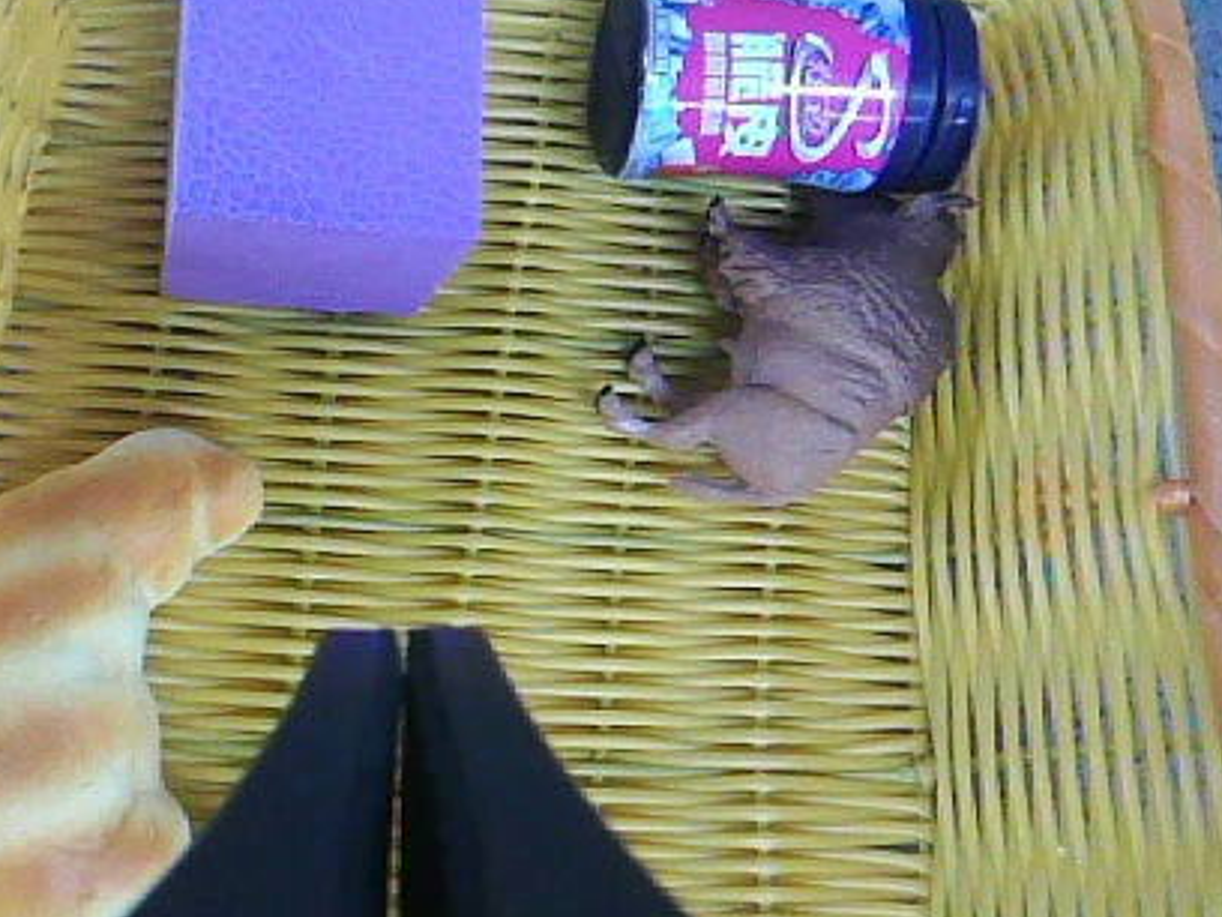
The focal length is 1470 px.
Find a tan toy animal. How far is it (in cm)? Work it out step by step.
Pixel: (846, 340)
Edge pixels: (708, 495), (880, 196)
Size in pixels = √((880 − 708)² + (495 − 196)²) = 345 px
Actual size ≈ 8.0 cm
Depth = focal length × actual size ÷ size in pixels = 1470 × 8.0 ÷ 345 = 34.1 cm
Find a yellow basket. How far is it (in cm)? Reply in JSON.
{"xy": [938, 726], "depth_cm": 32.3}
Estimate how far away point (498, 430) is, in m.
0.34
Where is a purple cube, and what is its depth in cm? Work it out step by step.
Pixel: (327, 142)
Edge pixels: (174, 114), (482, 137)
Size in pixels = √((482 − 174)² + (137 − 114)²) = 309 px
Actual size ≈ 6.0 cm
Depth = focal length × actual size ÷ size in pixels = 1470 × 6.0 ÷ 309 = 28.5 cm
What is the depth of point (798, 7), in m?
0.33
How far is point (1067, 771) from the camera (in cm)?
29.8
